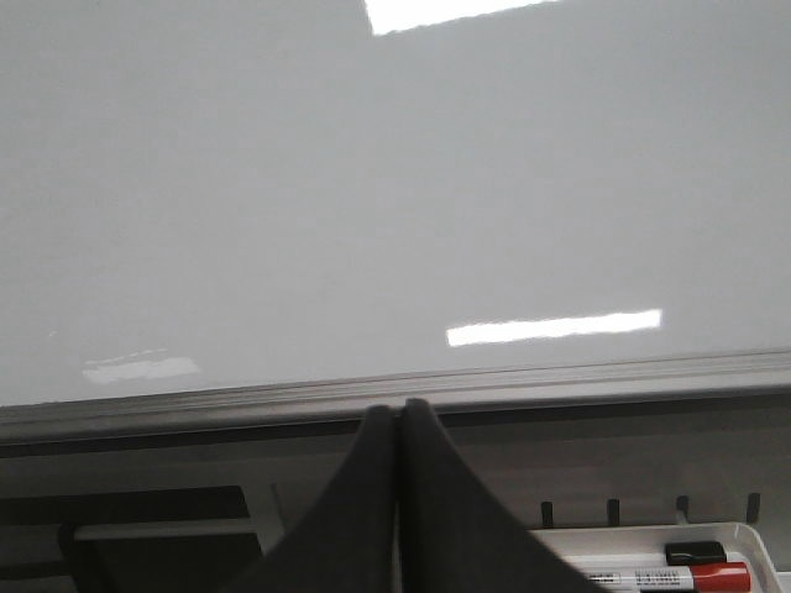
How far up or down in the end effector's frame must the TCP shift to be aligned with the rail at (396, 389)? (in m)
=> Shift 0.090 meters down.
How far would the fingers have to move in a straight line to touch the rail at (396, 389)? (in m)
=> I'd put it at 0.197 meters.
